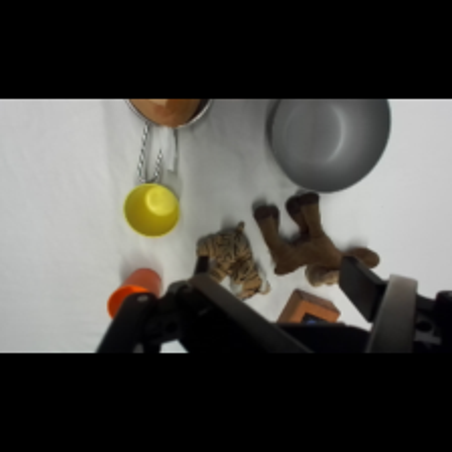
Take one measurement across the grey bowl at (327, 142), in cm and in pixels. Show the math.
Physical size ≈ 17.1 cm
Opposite edges: (269, 145), (384, 145)
Apparent size = 384 − 269 = 115 px
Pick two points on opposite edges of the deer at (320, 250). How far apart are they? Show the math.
Physical size ≈ 17.3 cm
Opposite edges: (300, 194), (333, 283)
Apparent size = √((333 − 300)² + (283 − 194)²) = 95 px
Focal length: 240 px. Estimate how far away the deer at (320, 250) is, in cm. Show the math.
Distance from the camera = focal length × physical size / apparent size = 240 × 17.3 / 95 = 43.7 cm
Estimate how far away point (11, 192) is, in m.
0.410
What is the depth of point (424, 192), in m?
0.462
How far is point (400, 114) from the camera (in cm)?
41.6
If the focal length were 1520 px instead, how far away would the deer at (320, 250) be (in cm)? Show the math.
Distance from the camera = focal length × physical size / apparent size = 1520 × 17.3 / 95 = 276.8 cm
